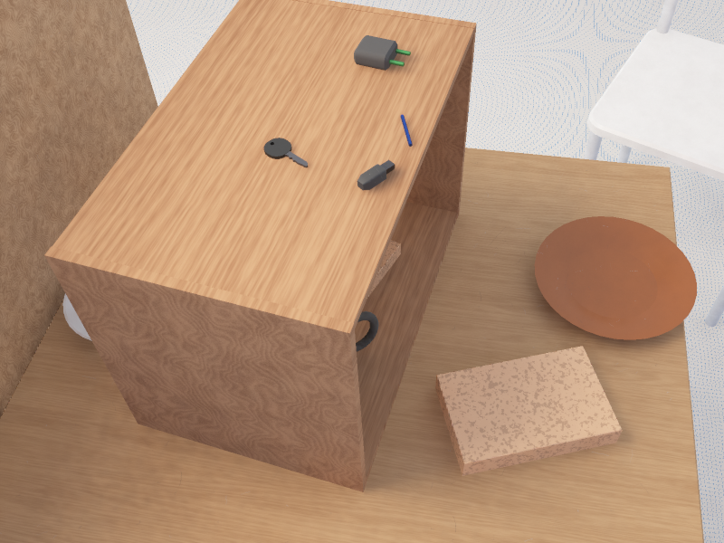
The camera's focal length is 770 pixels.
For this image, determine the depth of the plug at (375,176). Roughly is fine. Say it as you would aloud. Twenty-six inches
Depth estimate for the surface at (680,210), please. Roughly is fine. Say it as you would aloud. Eighty-two inches
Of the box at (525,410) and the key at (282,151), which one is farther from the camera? The box
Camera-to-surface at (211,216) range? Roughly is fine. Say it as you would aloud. Twenty-six inches
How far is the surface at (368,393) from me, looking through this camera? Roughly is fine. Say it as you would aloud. Thirty-four inches
